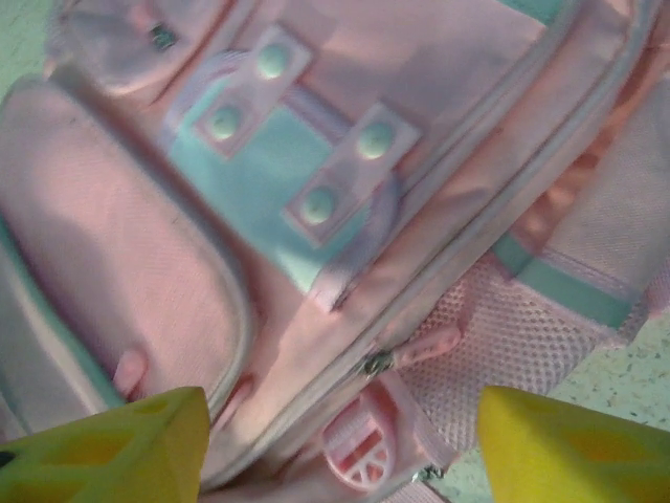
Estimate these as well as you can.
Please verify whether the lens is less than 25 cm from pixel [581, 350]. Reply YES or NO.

YES

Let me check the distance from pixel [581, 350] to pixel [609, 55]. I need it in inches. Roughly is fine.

4 in

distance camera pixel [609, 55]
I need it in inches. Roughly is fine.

6 in

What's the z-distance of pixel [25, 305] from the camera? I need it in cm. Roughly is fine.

22 cm

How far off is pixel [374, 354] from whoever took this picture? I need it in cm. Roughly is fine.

17 cm

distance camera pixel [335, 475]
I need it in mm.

179 mm

